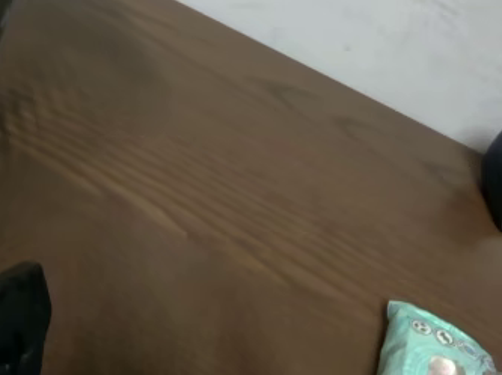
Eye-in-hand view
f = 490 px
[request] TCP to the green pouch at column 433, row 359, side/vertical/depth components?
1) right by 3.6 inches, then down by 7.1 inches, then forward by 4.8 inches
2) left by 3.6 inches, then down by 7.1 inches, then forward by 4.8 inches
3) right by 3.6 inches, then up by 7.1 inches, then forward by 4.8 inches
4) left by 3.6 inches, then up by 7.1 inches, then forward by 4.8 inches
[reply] 1
